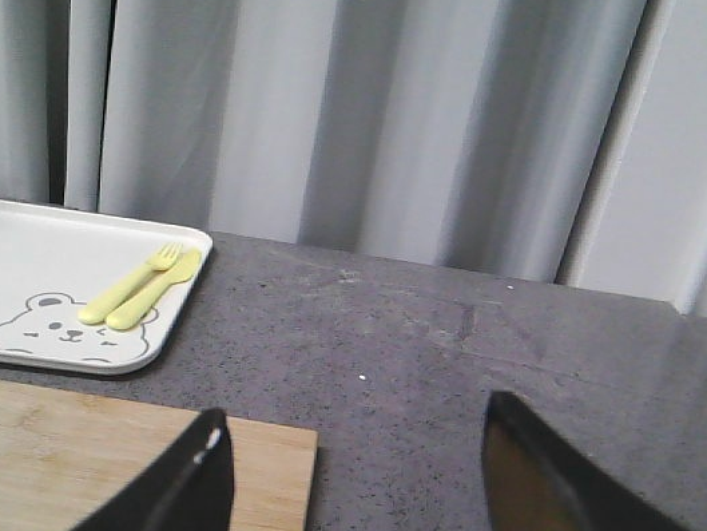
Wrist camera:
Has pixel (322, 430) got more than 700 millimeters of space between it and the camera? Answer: no
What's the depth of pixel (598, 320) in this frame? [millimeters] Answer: About 673 millimeters.
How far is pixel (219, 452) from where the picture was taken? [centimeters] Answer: Somewhere near 9.7 centimeters.
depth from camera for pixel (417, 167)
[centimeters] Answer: It's roughly 72.2 centimeters from the lens.
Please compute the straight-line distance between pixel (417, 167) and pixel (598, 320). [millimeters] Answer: That's roughly 246 millimeters.
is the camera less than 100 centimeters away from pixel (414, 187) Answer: yes
